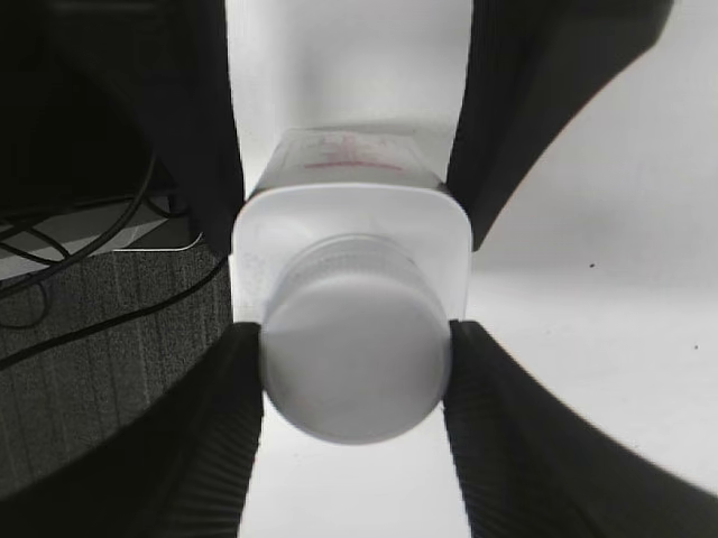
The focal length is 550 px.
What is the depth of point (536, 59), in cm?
10.1
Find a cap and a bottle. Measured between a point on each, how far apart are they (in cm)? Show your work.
Cap: at (356, 365), depth ≈ 11.1 cm
Bottle: at (353, 213), depth ≈ 12.6 cm
Offset across the image ≈ 3.2 cm
Depth offset = 12.6 - 11.1 = 1.5 cm
Straight-line distance = √(offset across the image² + depth offset²) = √(3.2² + 1.5²) = 3.5 cm
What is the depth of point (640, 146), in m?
0.21
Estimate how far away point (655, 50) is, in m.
0.20
